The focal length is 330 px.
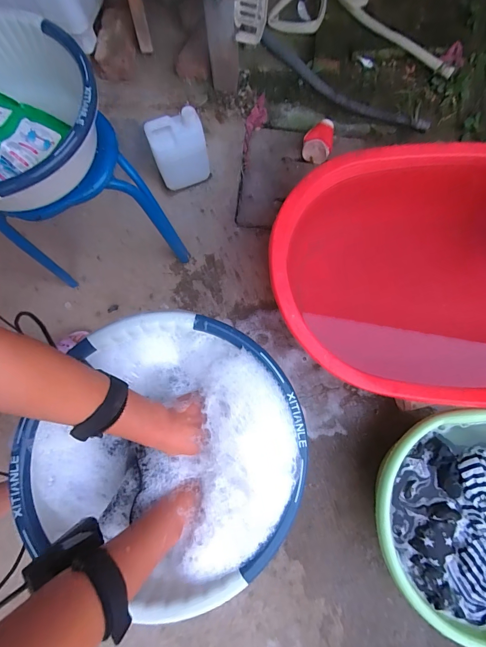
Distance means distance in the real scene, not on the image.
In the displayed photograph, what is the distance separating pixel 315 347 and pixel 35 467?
562 mm

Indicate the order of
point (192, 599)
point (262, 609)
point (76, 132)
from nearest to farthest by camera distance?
point (192, 599) < point (76, 132) < point (262, 609)

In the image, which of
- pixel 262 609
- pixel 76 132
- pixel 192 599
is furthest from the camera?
pixel 262 609

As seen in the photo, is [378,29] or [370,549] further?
[378,29]

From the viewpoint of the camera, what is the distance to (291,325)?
0.758 m

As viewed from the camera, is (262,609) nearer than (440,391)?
No

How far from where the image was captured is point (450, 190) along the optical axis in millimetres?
879

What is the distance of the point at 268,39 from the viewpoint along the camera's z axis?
1111mm

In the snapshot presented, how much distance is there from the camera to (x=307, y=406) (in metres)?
0.961

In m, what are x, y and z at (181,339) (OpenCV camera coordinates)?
(-0.086, 0.022, 0.454)

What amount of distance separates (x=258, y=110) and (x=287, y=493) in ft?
3.825

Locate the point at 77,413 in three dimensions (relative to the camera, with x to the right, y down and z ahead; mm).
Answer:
(-150, 81, 294)

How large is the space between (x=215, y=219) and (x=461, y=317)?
2.691 ft

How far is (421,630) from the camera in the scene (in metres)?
0.842

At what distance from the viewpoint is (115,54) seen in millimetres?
1083

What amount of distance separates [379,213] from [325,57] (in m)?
0.662

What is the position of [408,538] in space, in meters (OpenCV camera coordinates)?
(0.379, 0.493, 0.745)

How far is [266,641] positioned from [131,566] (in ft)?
2.585

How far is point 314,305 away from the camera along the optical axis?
1032 millimetres

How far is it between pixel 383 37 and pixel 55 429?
57.26 inches

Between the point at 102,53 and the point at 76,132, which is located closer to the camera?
the point at 76,132

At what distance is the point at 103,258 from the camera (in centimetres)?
104.0

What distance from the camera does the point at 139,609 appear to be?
1.161ft
